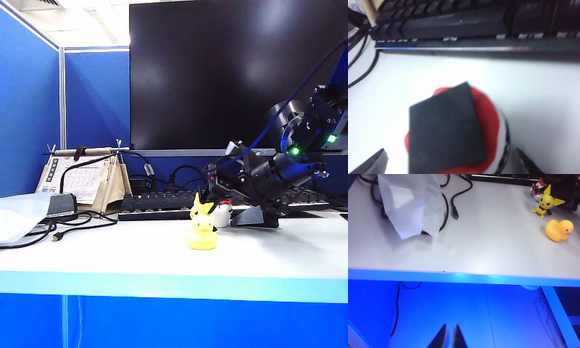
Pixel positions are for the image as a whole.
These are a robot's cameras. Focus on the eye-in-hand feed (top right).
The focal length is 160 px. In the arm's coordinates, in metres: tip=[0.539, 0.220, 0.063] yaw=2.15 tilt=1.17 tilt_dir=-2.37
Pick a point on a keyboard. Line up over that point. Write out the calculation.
Keyboard: at (467, 25)
Spot straight below the gripper: (450, 150)
Gap right in the image: about 0.016 m
Gap up in the image: about 0.089 m
Image right, in the arm's axes = (cos(yaw), sin(yaw)) = (cos(2.15), sin(2.15)) = (-0.547, 0.837)
Image up, in the arm's axes = (-sin(yaw), cos(yaw)) = (-0.837, -0.547)
Move = gap right * image right + gap up * image up = 0.016 * (-0.547, 0.837) + 0.089 * (-0.837, -0.547) = (-0.083, -0.035) m
Target = tip + move = (0.539, 0.220) + (-0.083, -0.035) = (0.456, 0.185) m
Distance to move = sqrt((-0.083)^2 + (-0.035)^2) = 0.090 m
Lined up to begin with (within 0.02 m)? 0.090 >= 0.02, so no
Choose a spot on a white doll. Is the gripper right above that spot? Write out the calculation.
White doll: at (492, 125)
Spot straight below the gripper: (450, 150)
Gap right in the image: about 0.032 m
Gap up in the image: about 0.004 m
Image right, in the arm's axes = (cos(yaw), sin(yaw)) = (cos(2.15), sin(2.15)) = (-0.547, 0.837)
Image up, in the arm's axes = (-sin(yaw), cos(yaw)) = (-0.837, -0.547)
Move = gap right * image right + gap up * image up = 0.032 * (-0.547, 0.837) + 0.004 * (-0.837, -0.547) = (-0.021, 0.025) m
Target = tip + move = (0.539, 0.220) + (-0.021, 0.025) = (0.518, 0.245) m
Distance to move = sqrt((-0.021)^2 + 0.025^2) = 0.033 m
Lined up (within 0.02 m)? 0.033 >= 0.02, so no
